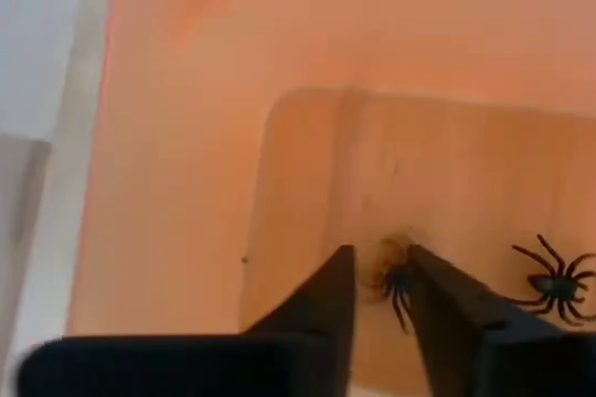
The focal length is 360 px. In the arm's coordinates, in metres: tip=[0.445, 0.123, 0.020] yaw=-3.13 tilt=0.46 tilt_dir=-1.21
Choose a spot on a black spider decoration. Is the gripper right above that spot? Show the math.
Black spider decoration: at (396, 282)
Spot straight below the gripper: (390, 253)
Offset right in the picture ≈ 0.003 m
Offset up in the picture ≈ -0.010 m
Picture right, in the arm's axes = (cos(yaw), sin(yaw)) = (cos(-3.13), sin(-3.13)) = (-1.000, -0.012)
Picture up, in the arm's axes = (-sin(yaw), cos(yaw)) = (0.012, -1.000)
Move = offset right × picture right + offset up × picture up = 0.003 × (-1.000, -0.012) + (-0.010) × (0.012, -1.000) = (-0.003, 0.010) m
Goal = tip + move = (0.445, 0.123) + (-0.003, 0.010) = (0.442, 0.133) m
Length of the move = √((-0.003)² + 0.010²) = 0.010 m
Lined up (within 0.02 m)? 0.010 < 0.02, so yes
